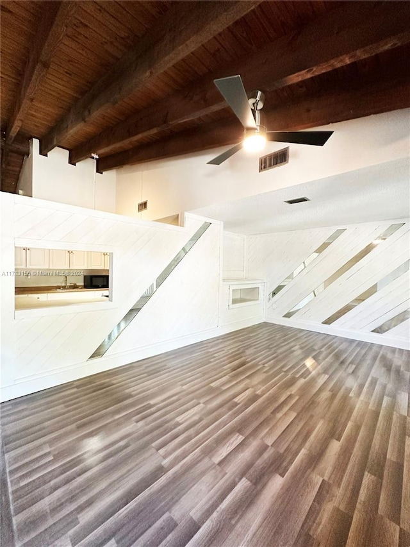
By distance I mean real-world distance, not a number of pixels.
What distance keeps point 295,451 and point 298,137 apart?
9.15ft

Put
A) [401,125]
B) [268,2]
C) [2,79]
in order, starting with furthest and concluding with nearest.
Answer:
[2,79] → [401,125] → [268,2]

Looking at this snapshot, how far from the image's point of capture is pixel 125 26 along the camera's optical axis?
189 cm

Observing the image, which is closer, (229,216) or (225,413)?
(225,413)

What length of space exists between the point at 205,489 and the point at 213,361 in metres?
2.09

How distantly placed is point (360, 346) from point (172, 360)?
12.2 feet

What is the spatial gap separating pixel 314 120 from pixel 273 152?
61 centimetres

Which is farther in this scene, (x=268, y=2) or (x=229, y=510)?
(x=268, y=2)

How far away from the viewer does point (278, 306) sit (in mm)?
6137

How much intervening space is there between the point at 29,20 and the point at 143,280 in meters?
2.92

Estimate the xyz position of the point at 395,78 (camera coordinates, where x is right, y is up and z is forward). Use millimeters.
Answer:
(1738, 1776, 2025)

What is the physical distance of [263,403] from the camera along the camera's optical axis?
2.50 metres

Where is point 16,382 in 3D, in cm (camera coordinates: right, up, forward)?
(-215, -124, 253)

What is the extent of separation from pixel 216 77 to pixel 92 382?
3.88m

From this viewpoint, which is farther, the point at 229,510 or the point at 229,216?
the point at 229,216

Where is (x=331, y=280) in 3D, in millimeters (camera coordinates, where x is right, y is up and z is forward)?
(2971, -165, 5215)

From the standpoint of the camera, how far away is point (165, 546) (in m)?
1.19

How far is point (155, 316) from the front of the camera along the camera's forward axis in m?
3.83

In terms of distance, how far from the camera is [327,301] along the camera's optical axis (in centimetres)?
525

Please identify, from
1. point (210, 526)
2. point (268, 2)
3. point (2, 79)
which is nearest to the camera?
point (210, 526)

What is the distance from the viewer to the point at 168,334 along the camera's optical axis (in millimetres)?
4031

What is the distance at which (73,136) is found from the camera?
4086 millimetres

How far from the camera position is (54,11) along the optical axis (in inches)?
70.8
